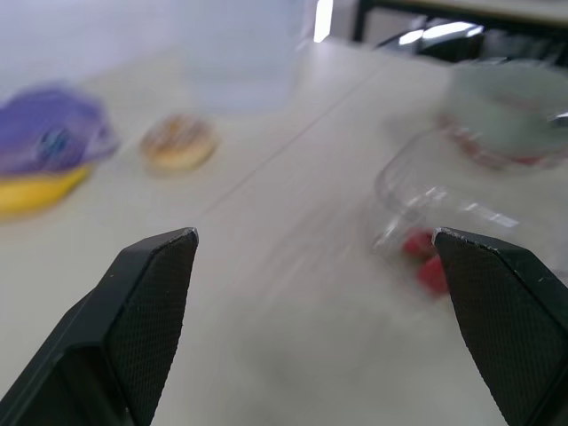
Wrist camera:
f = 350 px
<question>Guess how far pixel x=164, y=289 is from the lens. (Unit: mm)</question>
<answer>Approximately 75 millimeters.</answer>
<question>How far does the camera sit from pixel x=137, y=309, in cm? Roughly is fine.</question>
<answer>Approximately 6 centimeters.</answer>
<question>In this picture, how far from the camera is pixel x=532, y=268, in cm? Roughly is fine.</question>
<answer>Approximately 7 centimeters.</answer>
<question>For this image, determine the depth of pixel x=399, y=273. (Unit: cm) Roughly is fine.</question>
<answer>Approximately 28 centimeters.</answer>
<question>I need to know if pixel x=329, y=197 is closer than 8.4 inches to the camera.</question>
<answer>No.</answer>
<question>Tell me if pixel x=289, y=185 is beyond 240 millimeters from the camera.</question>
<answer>Yes.</answer>
